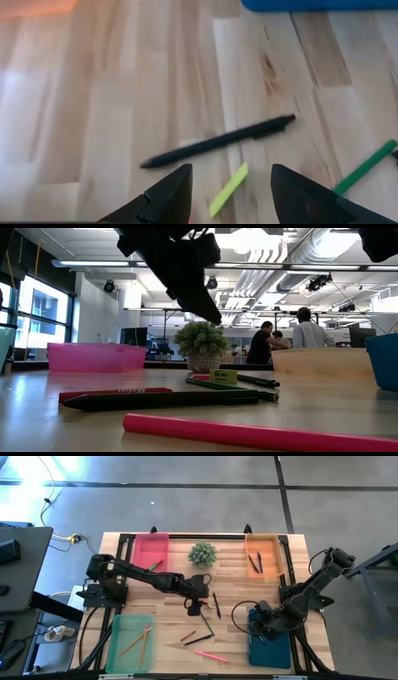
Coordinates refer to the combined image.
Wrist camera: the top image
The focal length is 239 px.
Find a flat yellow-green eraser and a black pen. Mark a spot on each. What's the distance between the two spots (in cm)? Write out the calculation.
Flat yellow-green eraser: pixel (229, 189), depth ~ 18.5 cm
Black pen: pixel (219, 140), depth ~ 21.3 cm
Gap in the image plane ~ 3.8 cm
Depth gap = 21.3 - 18.5 = 2.8 cm
Straight-line distance = sqrt(gap in the image plane**2 + depth gap**2) = sqrt(3.8**2 + 2.8**2) = 4.7 cm
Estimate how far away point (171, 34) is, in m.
0.269
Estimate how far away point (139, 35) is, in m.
0.270
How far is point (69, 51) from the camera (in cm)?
26.3
